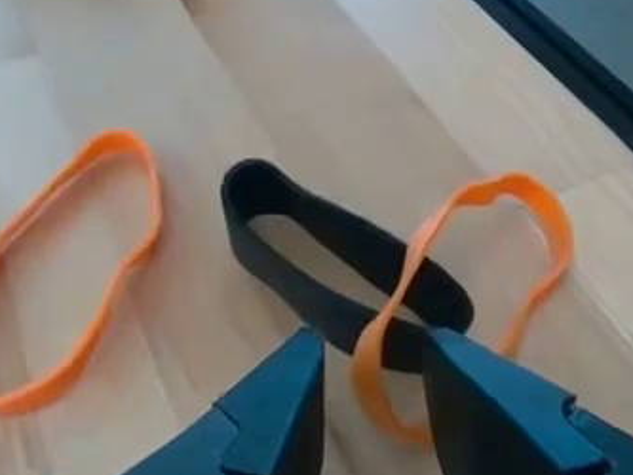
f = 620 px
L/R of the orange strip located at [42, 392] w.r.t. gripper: left
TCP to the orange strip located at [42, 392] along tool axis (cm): 0.5
